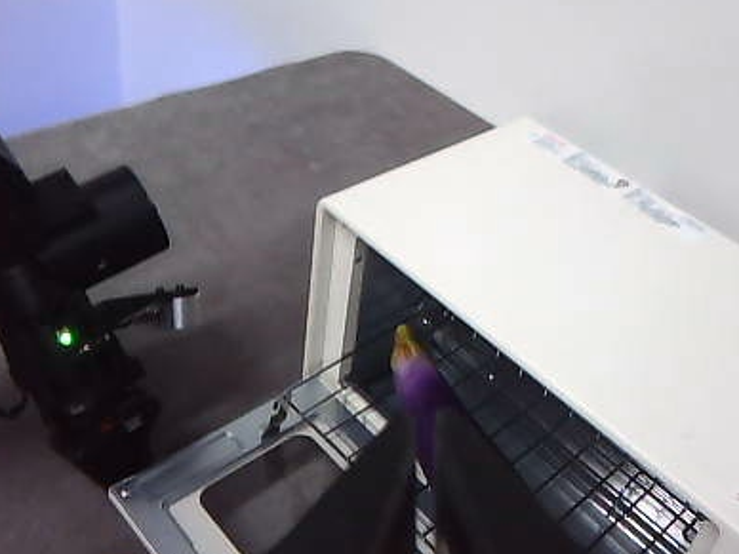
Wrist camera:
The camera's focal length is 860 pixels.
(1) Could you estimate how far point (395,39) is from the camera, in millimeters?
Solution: 1105 millimeters
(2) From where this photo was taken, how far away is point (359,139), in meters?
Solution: 0.980 meters
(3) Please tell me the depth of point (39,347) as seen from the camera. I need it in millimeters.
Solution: 506 millimeters
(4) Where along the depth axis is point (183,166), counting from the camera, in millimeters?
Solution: 897 millimeters
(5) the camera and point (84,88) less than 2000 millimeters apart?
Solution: yes
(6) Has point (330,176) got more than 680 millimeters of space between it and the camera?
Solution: yes
